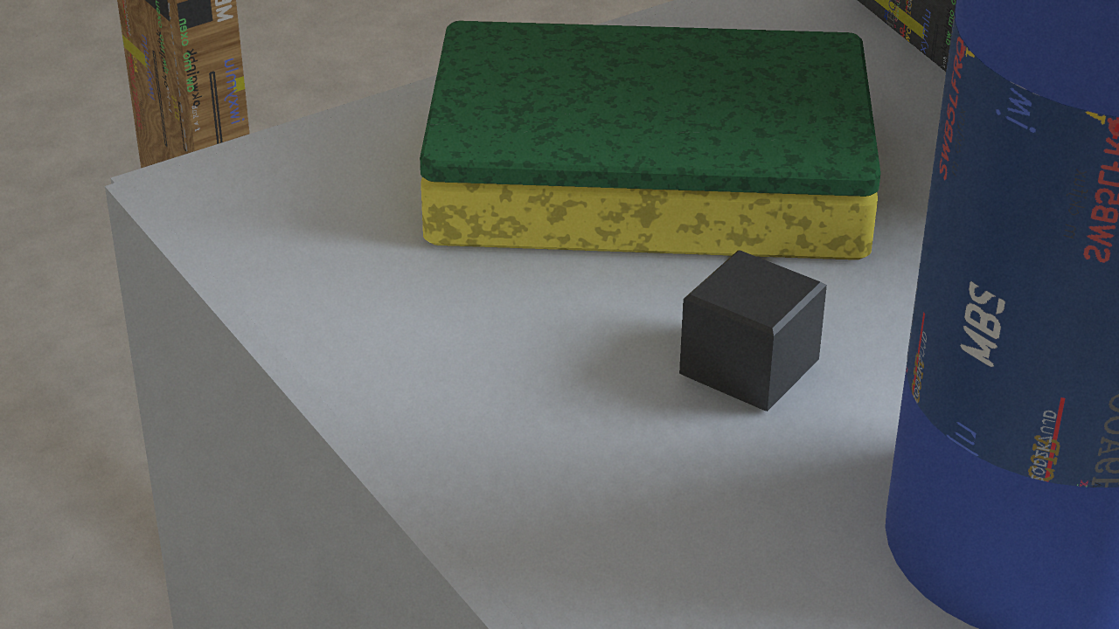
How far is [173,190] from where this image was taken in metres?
0.50

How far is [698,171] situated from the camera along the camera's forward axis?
46.6cm

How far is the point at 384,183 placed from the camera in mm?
506

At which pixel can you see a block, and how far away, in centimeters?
[752,329], 42.3 centimeters

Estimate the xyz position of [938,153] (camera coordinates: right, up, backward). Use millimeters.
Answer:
(66, 28, -350)

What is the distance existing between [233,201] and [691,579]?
0.17 metres

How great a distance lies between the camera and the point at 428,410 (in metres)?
0.43

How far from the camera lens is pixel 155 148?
1.79 m

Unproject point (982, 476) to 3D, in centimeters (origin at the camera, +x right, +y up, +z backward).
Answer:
(7.6, -2.9, -36.3)

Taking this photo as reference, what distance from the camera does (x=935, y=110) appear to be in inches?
21.09

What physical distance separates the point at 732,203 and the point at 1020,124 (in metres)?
0.15

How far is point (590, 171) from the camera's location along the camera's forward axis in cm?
46.7

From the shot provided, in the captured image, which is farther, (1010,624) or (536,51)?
(536,51)

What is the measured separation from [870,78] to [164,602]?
1.68 metres

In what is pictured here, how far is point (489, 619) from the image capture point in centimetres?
38.3

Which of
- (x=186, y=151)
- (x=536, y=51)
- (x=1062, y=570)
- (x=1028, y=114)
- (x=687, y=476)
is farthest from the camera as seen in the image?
(x=186, y=151)

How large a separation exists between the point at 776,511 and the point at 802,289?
0.05m

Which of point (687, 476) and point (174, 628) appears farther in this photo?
point (174, 628)
